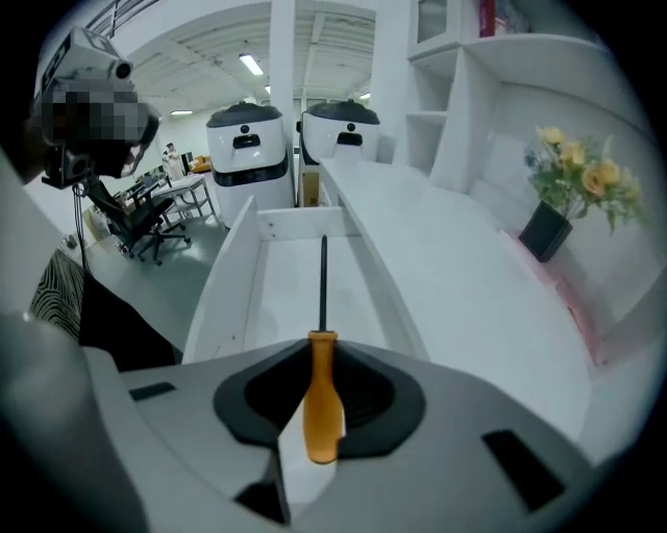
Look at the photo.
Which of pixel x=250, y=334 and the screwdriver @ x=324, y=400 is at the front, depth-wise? The screwdriver @ x=324, y=400.
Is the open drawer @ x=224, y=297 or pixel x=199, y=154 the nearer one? The open drawer @ x=224, y=297.
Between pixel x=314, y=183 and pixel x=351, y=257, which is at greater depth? Pixel x=314, y=183.
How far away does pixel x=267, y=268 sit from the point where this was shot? 33.9 cm.
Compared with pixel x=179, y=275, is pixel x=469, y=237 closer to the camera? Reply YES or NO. YES.
